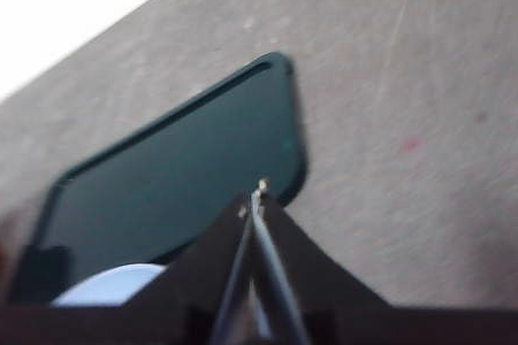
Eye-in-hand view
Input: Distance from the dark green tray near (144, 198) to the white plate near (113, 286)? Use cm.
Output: Approximately 9.8 cm
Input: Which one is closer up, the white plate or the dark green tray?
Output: The white plate
